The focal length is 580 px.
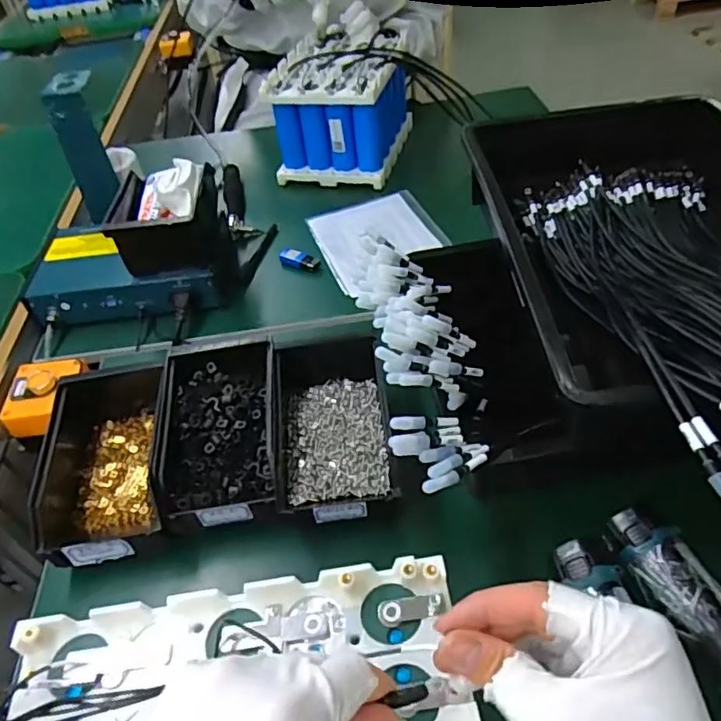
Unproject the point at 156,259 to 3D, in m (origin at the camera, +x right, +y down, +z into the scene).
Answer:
(-0.244, -0.121, 0.700)

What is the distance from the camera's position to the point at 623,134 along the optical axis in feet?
2.612

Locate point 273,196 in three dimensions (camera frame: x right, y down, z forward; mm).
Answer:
(-141, -265, 944)

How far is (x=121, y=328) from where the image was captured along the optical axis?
74.0 centimetres

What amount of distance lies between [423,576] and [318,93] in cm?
72.1

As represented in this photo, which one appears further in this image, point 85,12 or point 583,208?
point 85,12

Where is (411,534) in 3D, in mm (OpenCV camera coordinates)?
(45, 154, 515)

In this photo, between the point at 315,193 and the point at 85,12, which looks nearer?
the point at 315,193

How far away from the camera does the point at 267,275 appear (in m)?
0.787

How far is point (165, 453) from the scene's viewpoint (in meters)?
0.502

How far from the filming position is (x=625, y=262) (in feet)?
1.781

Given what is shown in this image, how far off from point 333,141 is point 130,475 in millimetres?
579

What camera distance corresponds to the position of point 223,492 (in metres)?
0.517

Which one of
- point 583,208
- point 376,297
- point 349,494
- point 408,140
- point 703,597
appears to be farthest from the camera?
point 408,140

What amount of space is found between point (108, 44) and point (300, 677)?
209.1 cm

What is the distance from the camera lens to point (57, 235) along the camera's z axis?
0.797 metres

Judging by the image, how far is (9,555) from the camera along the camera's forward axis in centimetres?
59.8

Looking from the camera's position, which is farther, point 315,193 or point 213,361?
point 315,193

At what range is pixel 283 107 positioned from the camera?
2.870 ft

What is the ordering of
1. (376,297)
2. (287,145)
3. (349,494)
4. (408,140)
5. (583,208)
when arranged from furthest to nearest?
1. (408,140)
2. (287,145)
3. (583,208)
4. (376,297)
5. (349,494)

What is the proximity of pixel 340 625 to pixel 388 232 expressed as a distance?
599 mm

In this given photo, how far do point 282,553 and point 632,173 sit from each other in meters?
0.558

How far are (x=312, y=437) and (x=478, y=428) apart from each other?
0.150 metres
